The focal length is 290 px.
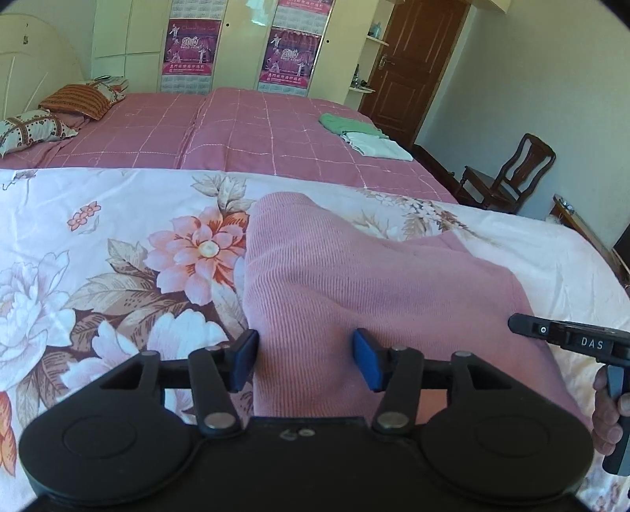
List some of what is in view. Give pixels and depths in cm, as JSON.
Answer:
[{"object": "brown door", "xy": [417, 67], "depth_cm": 229.2}, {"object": "pink ribbed knit garment", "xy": [354, 284], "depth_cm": 16.2}, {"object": "wooden chair", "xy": [508, 177], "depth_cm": 196.3}, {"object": "pink checked bedspread", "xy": [244, 130], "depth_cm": 99.0}, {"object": "floral bedsheet", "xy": [98, 252], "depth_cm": 17.4}]

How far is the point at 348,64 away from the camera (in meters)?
1.866

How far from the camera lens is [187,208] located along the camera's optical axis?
0.230m

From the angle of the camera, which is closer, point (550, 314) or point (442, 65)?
point (550, 314)

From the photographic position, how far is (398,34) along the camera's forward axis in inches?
78.73

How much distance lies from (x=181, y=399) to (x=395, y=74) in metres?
3.099

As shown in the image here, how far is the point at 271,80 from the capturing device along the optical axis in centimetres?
184.1

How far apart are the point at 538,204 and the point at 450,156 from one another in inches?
45.73

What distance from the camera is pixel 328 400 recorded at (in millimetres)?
124

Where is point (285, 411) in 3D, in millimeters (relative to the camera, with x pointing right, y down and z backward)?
(-10, 62, -118)

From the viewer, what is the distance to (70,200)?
197mm

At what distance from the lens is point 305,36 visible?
64.19 inches

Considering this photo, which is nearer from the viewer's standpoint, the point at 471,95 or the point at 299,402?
the point at 299,402

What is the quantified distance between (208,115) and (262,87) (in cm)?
106.9

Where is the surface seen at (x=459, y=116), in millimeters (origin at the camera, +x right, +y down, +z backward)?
(1521, -1546, -2394)

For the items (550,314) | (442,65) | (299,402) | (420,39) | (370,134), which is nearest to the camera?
(299,402)

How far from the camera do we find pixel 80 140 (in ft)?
2.670

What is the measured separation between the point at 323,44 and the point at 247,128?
4.470 feet
